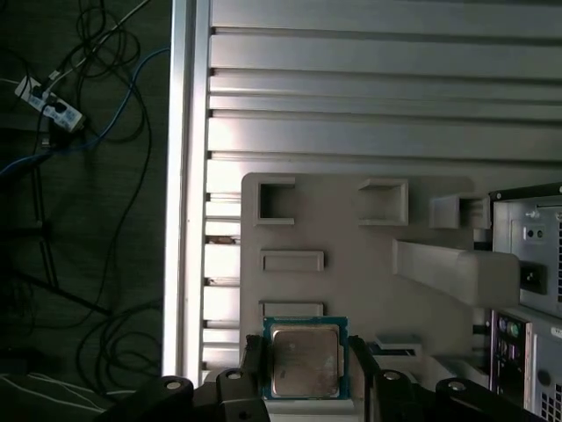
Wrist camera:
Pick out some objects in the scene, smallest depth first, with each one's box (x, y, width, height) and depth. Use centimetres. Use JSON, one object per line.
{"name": "gray plastic tray", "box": [241, 174, 232, 181], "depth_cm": 32.2}
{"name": "white power strip", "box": [15, 77, 70, 55], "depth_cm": 115.0}
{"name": "black cable", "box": [75, 299, 87, 103], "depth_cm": 117.1}
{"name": "black cable", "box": [94, 316, 66, 75], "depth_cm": 117.3}
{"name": "black cable", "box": [76, 7, 48, 71], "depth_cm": 117.8}
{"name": "black cable", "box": [76, 0, 31, 42], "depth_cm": 117.8}
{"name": "black cable", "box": [57, 2, 92, 71], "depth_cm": 117.9}
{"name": "black cable", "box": [81, 27, 59, 51], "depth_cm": 118.0}
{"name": "black cable", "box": [92, 2, 57, 65], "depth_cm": 118.1}

